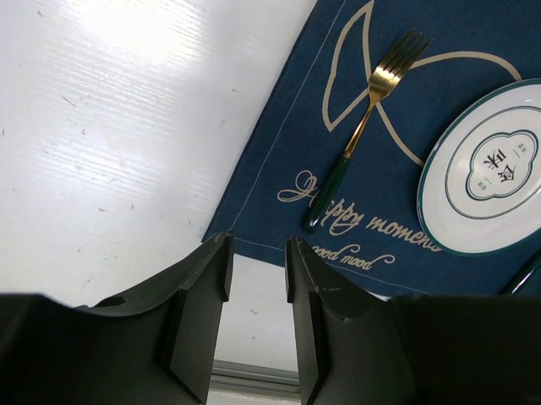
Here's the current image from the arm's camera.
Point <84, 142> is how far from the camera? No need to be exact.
Around 262 mm.
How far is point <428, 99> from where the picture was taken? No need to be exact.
Around 283 mm.
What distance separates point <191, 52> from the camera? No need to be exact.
Around 244 mm.
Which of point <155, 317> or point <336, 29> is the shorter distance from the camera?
Point <155, 317>.
